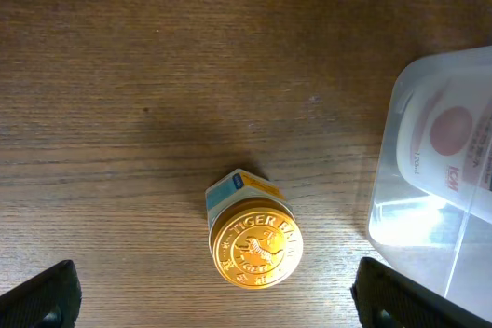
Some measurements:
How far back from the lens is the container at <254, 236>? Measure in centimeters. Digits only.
12.4
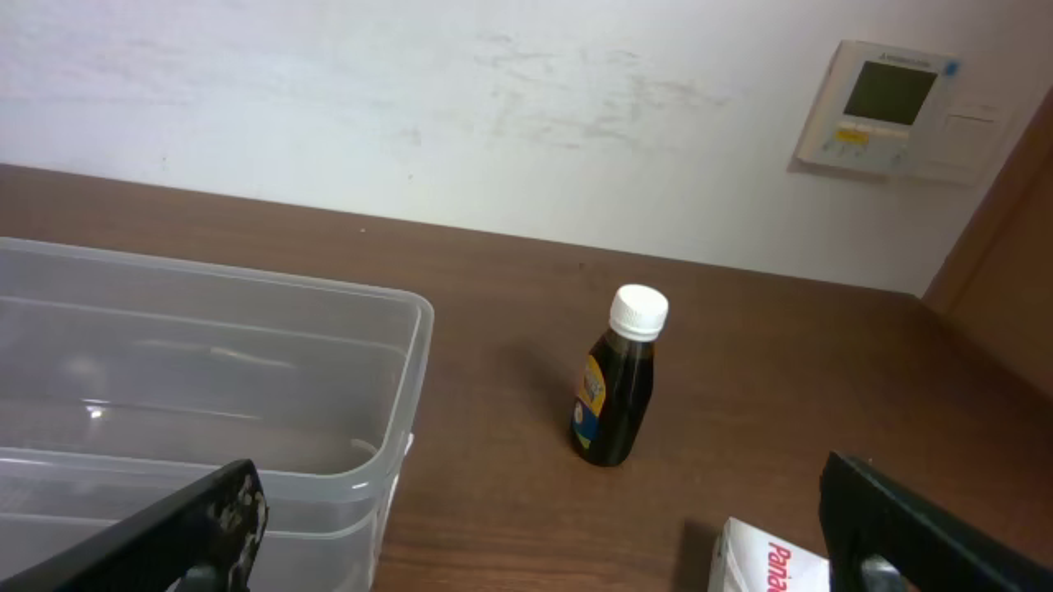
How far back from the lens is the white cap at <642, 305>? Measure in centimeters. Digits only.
29.4
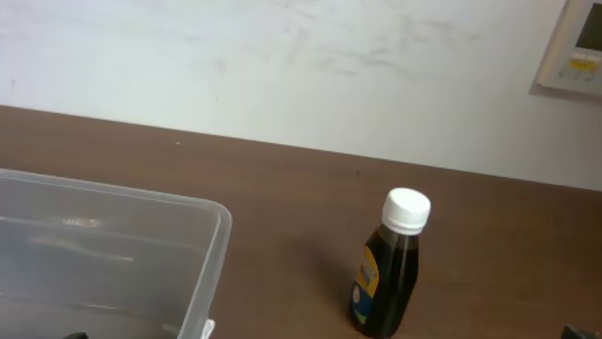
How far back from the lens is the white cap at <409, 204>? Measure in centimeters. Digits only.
29.4
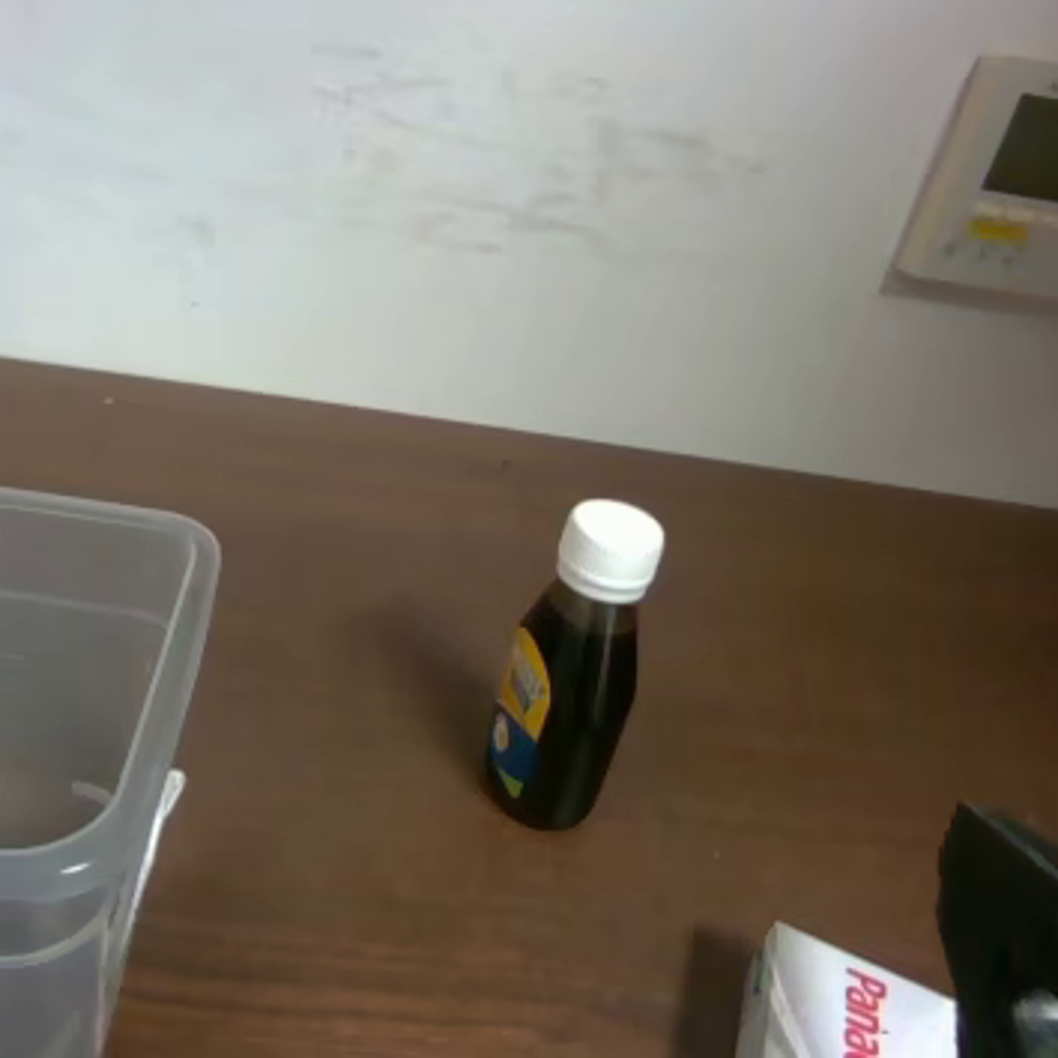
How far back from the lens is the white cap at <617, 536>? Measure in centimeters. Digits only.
29.4
